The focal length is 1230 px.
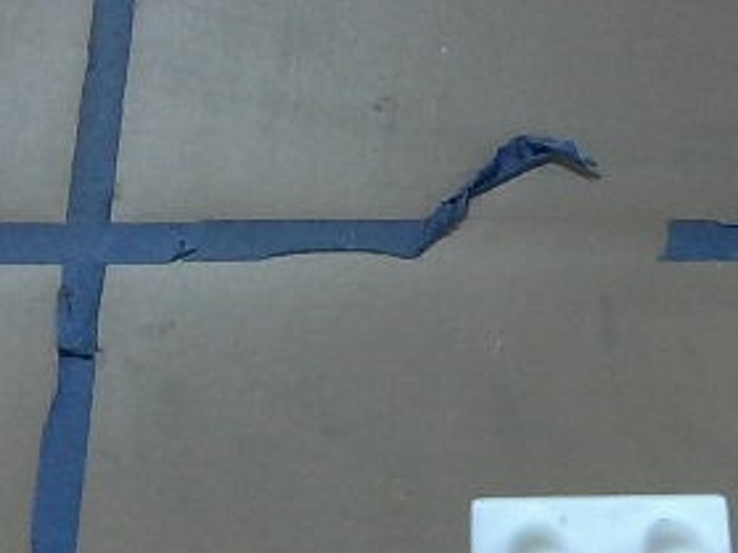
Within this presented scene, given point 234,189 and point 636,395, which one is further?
point 234,189

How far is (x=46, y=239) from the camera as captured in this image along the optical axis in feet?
0.967

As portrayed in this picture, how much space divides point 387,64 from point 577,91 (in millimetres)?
47

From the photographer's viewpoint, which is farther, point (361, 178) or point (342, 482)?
point (361, 178)

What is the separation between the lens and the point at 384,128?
0.974 ft

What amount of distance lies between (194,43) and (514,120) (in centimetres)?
8.1

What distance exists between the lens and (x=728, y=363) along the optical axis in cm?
27.2

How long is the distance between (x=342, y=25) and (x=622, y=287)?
0.314 ft

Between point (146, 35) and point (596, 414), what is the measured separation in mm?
144

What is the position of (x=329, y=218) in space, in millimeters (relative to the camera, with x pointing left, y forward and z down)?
(9, 291, -14)

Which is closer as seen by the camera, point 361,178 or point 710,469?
point 710,469

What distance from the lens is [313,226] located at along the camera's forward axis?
29.0 cm

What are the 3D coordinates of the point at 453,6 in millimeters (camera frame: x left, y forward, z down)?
(-21, 306, -68)

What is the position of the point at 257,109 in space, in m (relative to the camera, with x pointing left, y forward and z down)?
(0.027, 0.301, -0.040)

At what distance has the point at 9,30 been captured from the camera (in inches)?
12.31

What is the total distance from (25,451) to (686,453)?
144 millimetres

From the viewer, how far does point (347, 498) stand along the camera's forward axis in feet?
0.889

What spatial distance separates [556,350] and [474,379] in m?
0.020

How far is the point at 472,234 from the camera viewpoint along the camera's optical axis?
28.7 cm

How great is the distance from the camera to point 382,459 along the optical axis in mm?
273

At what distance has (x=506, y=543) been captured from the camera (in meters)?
0.151
